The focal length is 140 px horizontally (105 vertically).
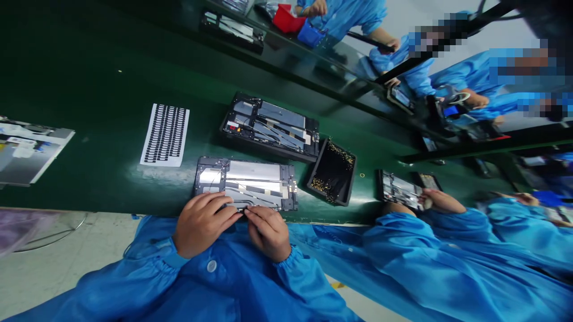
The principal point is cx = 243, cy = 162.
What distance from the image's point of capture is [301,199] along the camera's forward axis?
0.386 meters

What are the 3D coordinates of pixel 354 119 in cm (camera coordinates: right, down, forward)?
(56.4, -29.1, 71.9)

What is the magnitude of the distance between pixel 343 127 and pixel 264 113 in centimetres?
54.6

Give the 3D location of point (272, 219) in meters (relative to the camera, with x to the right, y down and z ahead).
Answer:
(0.054, 0.143, 0.264)

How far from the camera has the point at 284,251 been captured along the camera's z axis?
0.268 m

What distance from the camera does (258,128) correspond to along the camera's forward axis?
1.016ft

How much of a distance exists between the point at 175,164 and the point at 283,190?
0.858ft

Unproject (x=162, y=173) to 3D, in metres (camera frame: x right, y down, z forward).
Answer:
(-0.166, 0.029, 0.287)

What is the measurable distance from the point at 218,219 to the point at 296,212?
8.90 inches

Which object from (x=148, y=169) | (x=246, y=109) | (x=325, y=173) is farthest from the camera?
(x=325, y=173)

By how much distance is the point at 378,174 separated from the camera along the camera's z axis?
539 mm

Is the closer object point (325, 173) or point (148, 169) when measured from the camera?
point (148, 169)

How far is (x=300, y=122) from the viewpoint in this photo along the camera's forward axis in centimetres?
36.7

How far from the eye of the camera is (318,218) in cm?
38.7

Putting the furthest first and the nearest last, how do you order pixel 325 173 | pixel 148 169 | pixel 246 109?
pixel 325 173 → pixel 246 109 → pixel 148 169

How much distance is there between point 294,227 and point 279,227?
17.77 inches

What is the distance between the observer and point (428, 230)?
13.26 inches

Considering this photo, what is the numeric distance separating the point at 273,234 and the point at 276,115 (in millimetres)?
336

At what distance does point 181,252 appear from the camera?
0.700 ft

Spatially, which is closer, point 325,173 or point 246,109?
point 246,109

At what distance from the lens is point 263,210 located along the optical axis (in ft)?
0.911

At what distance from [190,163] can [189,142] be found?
67 mm
